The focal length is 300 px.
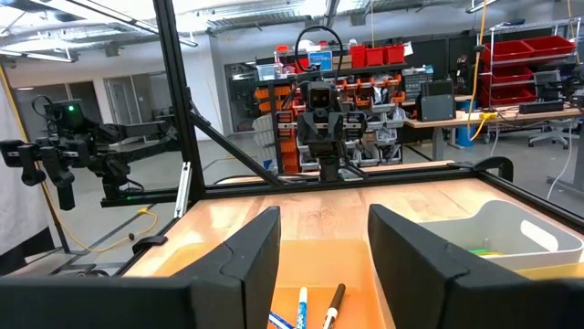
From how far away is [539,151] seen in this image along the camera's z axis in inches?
141.46

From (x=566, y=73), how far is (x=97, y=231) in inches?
227.96

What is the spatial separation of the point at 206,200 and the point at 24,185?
2.24m

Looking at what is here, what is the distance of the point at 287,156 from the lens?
9.091ft

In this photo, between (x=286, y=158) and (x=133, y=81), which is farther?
(x=133, y=81)

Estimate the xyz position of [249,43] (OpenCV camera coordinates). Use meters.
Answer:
(-0.748, -2.094, 5.033)

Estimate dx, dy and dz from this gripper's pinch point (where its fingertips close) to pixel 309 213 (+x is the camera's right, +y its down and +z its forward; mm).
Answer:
(25, 83, 522)

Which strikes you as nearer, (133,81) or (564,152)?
(564,152)

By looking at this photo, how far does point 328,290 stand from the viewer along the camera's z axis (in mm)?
387

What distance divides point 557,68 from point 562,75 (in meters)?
0.18

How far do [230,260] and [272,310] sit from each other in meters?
0.34

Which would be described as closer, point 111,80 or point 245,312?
point 245,312

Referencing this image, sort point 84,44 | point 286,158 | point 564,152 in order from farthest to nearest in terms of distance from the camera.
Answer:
point 84,44
point 564,152
point 286,158

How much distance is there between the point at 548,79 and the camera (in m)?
3.81

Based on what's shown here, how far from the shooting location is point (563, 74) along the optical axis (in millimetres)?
3801

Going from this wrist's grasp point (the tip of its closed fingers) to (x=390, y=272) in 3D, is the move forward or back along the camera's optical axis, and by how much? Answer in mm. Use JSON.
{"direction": "back", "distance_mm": 23}

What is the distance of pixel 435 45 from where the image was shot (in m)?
4.15

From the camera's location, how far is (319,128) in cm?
61.2

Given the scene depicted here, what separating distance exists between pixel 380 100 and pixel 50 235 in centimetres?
282.7

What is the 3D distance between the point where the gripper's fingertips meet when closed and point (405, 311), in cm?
4.2

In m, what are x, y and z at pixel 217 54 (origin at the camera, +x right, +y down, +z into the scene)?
(-1.300, -1.914, 5.052)

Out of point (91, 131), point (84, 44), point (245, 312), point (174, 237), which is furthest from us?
point (84, 44)

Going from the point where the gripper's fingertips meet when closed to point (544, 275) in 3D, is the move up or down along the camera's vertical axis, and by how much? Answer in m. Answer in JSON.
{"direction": "down", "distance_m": 0.092}

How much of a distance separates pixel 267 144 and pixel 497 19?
13.846ft

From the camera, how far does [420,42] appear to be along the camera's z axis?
4148 millimetres

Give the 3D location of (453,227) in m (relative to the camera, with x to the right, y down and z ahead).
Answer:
(0.233, 0.089, 0.425)

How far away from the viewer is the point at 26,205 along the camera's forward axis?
2.17 meters
